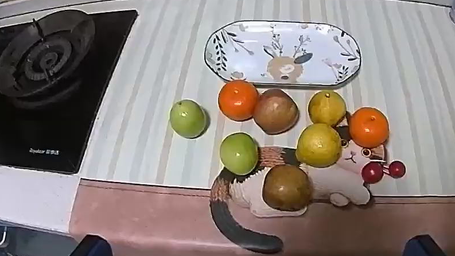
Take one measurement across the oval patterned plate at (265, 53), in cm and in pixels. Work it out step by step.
True size ≈ 28.0 cm
Edges: (204, 51), (360, 56)
Size in the image = √((360 − 204)² + (56 − 51)²) = 156 px
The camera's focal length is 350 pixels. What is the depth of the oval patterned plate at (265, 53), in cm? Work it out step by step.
Distance = focal length × true size / size in the image = 350 × 28.0 / 156 = 62.8 cm
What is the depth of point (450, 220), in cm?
46.2
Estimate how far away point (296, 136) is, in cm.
54.7
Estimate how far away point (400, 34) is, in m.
0.67
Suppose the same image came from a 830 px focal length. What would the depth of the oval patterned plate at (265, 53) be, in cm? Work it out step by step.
Distance = focal length × true size / size in the image = 830 × 28.0 / 156 = 149.0 cm
